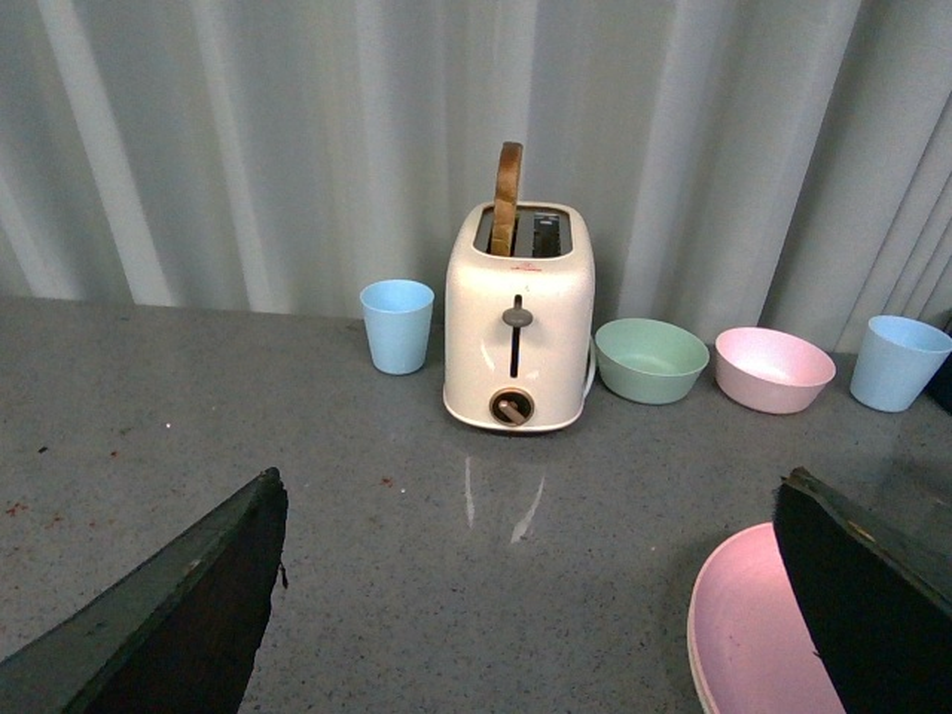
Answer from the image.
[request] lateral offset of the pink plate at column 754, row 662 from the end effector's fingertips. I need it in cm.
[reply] Right by 16.3 cm
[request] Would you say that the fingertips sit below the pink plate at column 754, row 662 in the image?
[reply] No
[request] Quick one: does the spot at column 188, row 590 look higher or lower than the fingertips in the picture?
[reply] Lower
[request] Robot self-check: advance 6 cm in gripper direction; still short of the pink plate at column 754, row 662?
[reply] Yes
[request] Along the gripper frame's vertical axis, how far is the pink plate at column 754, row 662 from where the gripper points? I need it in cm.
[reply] Down by 26.9 cm
